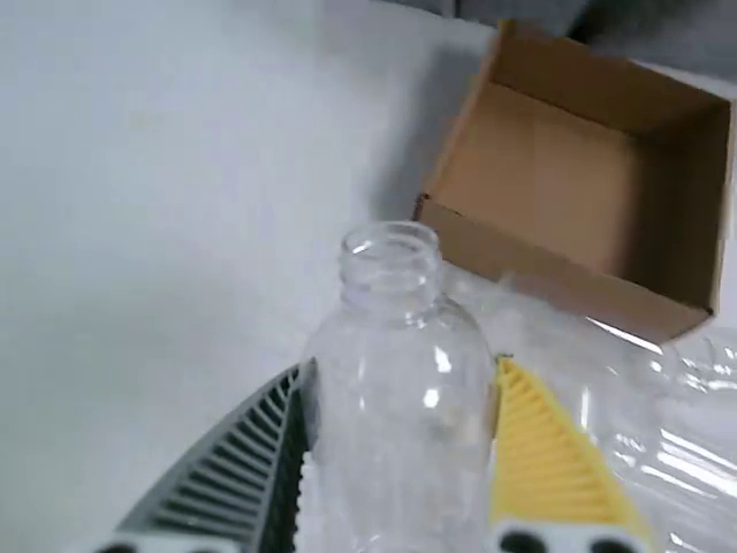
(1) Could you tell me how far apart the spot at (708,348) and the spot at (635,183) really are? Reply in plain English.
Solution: As the crow flies, the spot at (708,348) to the spot at (635,183) is 116mm.
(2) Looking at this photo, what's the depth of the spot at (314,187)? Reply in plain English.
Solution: In camera coordinates, the spot at (314,187) has a depth of 331mm.
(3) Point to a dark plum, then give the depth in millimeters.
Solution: I can't spot any dark plum.
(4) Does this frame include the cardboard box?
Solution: yes
